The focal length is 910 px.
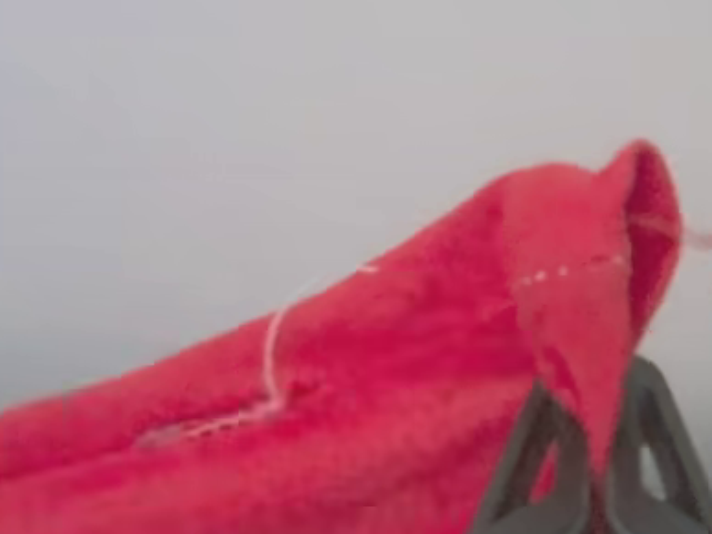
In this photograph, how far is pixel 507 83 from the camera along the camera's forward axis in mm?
331

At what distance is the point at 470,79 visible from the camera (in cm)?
33.5

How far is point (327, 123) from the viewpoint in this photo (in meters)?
0.376

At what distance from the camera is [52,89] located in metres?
0.414

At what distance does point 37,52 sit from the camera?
400 millimetres

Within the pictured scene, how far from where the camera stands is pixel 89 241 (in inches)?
19.11

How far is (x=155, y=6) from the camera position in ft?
1.187

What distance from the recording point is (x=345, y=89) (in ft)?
1.179

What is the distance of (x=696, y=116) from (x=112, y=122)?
24.5 cm

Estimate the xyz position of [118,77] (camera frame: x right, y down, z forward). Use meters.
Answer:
(-0.092, -0.076, 0.396)

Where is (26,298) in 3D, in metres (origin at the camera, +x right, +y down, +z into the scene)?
(-0.168, 0.016, 0.537)

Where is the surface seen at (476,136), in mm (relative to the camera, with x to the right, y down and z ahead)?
(46, -51, 356)

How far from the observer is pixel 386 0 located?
0.324m
